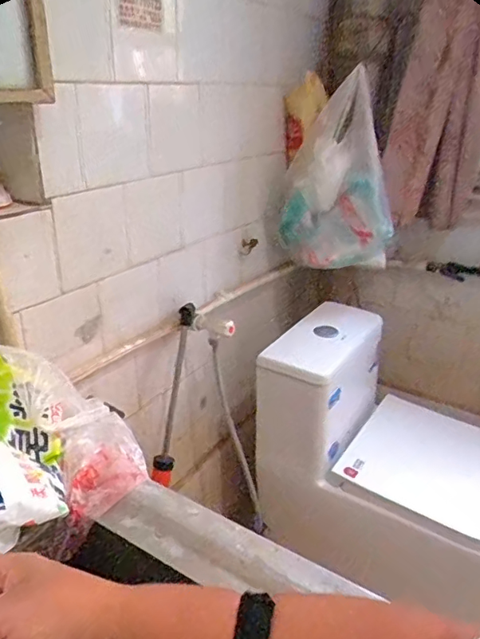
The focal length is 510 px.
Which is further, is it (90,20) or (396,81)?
(396,81)

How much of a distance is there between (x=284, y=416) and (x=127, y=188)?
567 mm

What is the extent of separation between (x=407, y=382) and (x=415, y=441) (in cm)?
43.9

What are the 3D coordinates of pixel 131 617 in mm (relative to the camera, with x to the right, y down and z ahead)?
(-69, 189, 321)

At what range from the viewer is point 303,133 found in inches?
42.82

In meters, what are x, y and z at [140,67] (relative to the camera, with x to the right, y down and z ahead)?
(-0.151, -0.384, 0.771)

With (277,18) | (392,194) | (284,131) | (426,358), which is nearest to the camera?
(277,18)

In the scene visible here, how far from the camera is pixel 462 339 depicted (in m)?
1.47

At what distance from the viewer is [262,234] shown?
1186 millimetres

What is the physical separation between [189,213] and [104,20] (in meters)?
0.36

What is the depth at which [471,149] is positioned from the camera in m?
1.13

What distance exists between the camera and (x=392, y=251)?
1241 mm

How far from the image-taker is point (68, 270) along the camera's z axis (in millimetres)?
789

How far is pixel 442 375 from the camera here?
1.58 meters

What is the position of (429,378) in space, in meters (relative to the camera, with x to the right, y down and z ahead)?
(0.598, 0.185, 1.600)

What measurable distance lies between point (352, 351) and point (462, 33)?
649 mm

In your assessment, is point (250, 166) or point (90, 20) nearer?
point (90, 20)

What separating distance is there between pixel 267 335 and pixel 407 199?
527mm

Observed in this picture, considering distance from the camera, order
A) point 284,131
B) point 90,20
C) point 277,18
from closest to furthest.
point 90,20 < point 277,18 < point 284,131

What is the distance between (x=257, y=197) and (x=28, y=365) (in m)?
0.68

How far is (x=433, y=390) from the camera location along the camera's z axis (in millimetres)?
1649

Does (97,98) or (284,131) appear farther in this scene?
(284,131)

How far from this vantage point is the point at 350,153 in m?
1.03
